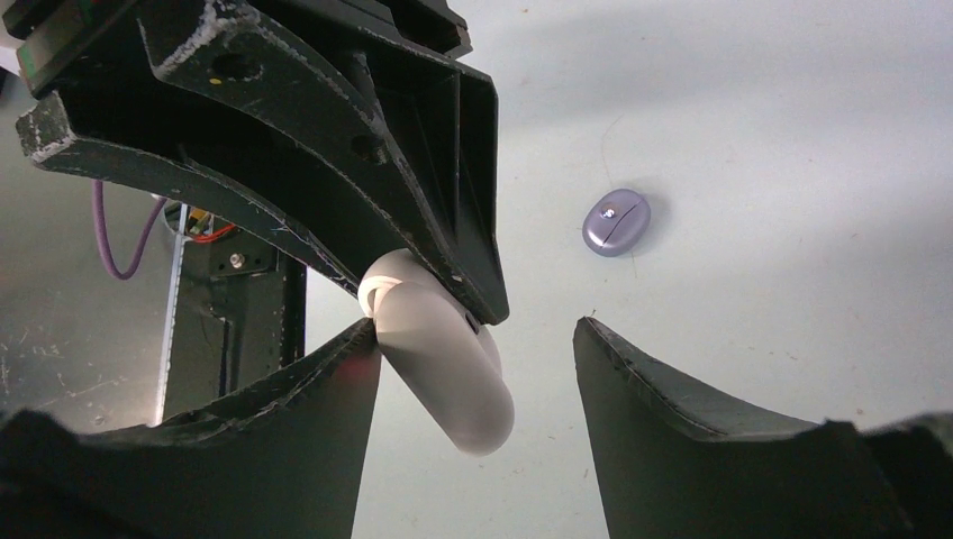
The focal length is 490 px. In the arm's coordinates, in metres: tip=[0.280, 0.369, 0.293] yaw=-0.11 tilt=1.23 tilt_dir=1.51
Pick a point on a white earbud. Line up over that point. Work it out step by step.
White earbud: at (438, 347)
Going straight down, the gripper lands at: (478, 327)
Gap right in the image ≈ -0.007 m
Gap up in the image ≈ -0.011 m
Image right, in the arm's axes = (cos(yaw), sin(yaw)) = (cos(-0.11), sin(-0.11)) = (0.994, -0.110)
Image up, in the arm's axes = (-sin(yaw), cos(yaw)) = (0.110, 0.994)
Move = gap right × image right + gap up × image up = -0.007 × (0.994, -0.110) + (-0.011) × (0.110, 0.994) = (-0.008, -0.010) m
Goal = tip + move = (0.280, 0.369) + (-0.008, -0.010) = (0.272, 0.359) m
Length of the move = √((-0.008)² + (-0.010)²) = 0.013 m
Lined up before the move (within 0.02 m)? 0.013 < 0.02, so yes
